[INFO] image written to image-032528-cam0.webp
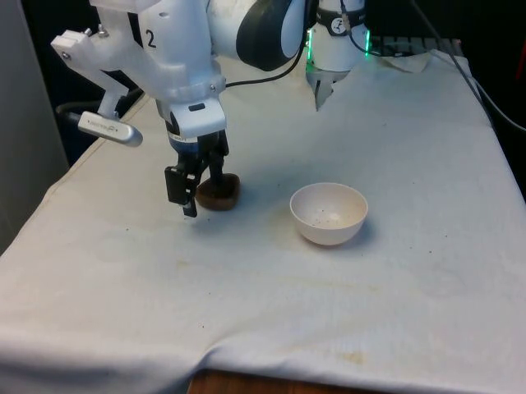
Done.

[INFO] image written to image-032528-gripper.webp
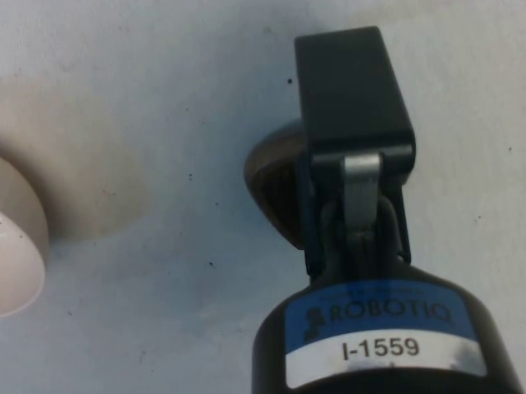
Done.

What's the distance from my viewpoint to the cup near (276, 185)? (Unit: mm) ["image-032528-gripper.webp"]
270 mm
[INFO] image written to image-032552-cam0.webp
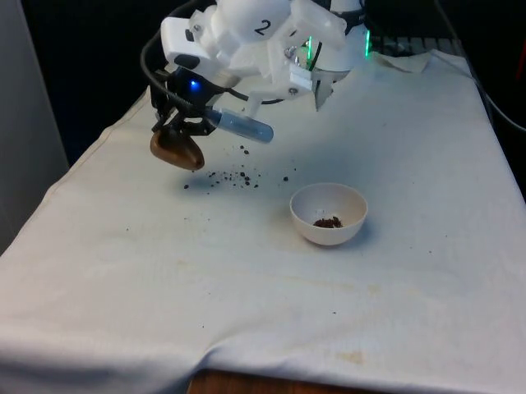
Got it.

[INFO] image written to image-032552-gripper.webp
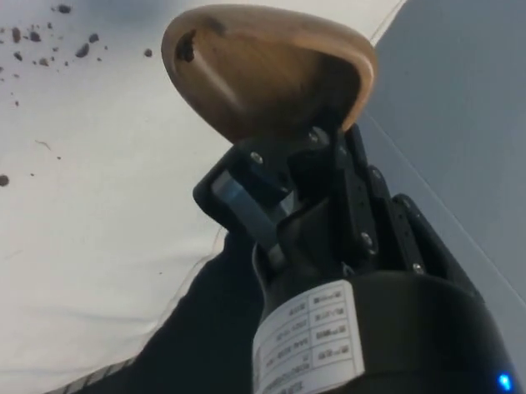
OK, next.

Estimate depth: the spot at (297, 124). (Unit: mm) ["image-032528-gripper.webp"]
268 mm
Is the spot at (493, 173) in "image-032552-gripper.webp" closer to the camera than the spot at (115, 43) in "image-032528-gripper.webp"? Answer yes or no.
no
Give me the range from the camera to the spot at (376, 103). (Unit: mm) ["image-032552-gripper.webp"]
1189 mm
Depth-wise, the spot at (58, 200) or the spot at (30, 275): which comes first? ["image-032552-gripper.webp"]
the spot at (58, 200)
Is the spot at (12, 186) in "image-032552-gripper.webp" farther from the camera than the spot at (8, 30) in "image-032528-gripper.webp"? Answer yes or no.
yes
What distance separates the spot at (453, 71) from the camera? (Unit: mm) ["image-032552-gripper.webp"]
1040 mm
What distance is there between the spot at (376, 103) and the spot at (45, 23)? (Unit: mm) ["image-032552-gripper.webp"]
1021 mm
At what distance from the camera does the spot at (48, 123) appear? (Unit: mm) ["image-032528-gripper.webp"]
269 mm
